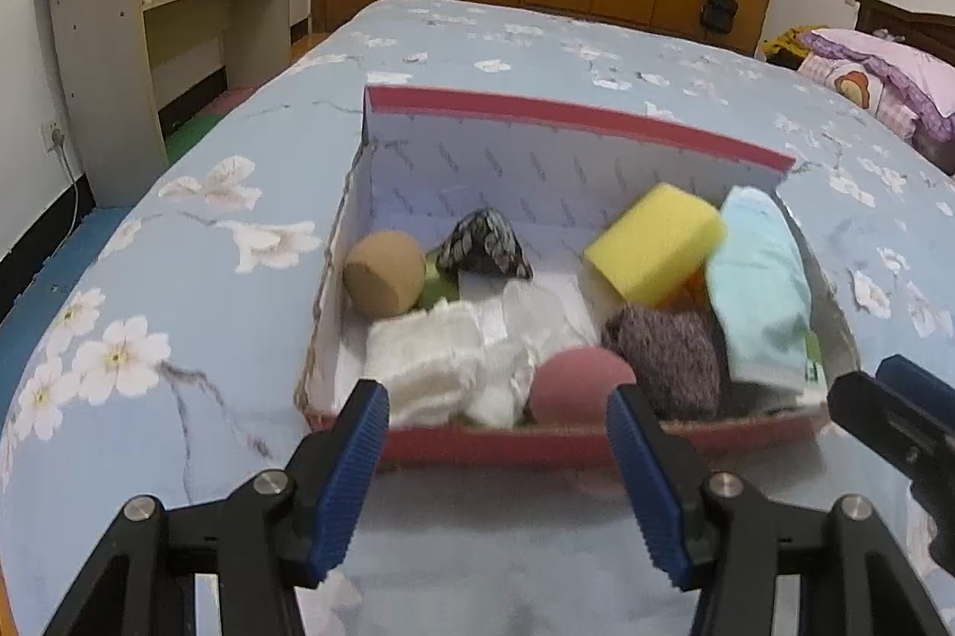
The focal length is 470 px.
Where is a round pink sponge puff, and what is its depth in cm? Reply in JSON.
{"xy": [578, 393], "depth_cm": 17.1}
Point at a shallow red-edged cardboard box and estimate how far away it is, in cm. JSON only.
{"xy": [515, 449], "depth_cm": 17.2}
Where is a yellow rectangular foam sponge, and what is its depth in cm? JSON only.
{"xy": [655, 253], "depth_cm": 23.2}
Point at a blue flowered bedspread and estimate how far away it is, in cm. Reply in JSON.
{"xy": [154, 435], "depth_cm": 16.4}
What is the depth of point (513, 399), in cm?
19.0
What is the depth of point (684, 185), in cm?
28.8
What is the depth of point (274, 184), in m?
0.327
